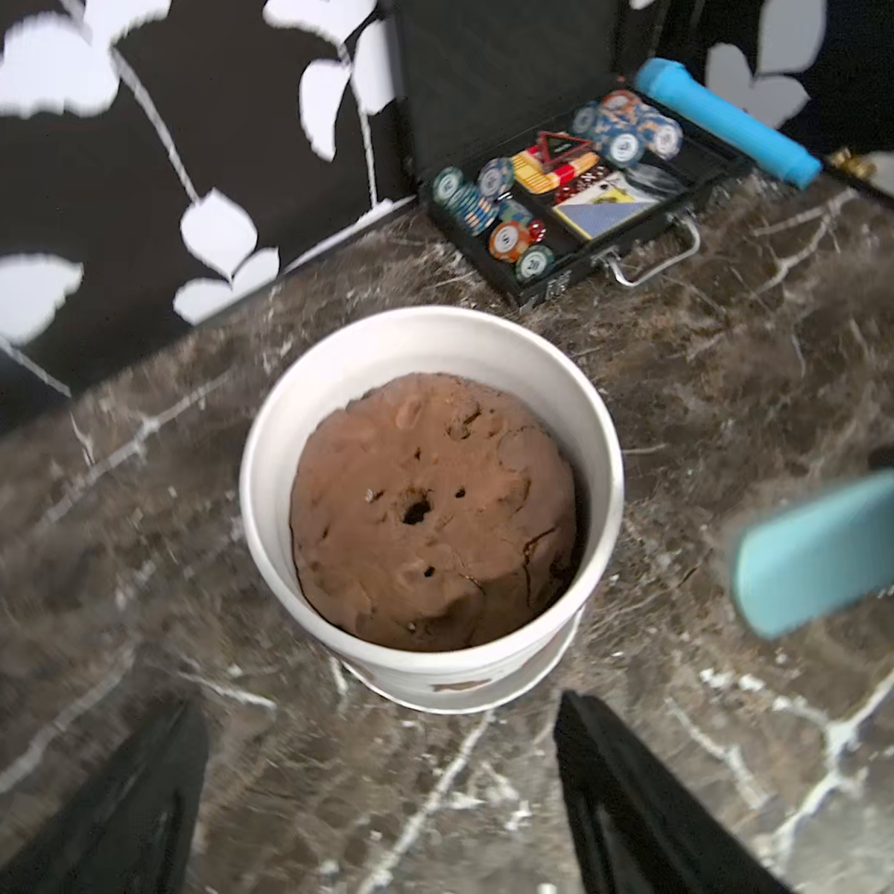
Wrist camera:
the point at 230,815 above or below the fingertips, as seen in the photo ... below
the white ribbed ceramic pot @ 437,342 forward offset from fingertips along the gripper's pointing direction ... 26.7 centimetres
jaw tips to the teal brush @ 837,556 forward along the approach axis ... 6.3 centimetres
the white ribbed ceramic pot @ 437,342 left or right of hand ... right
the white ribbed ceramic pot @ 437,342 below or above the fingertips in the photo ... above
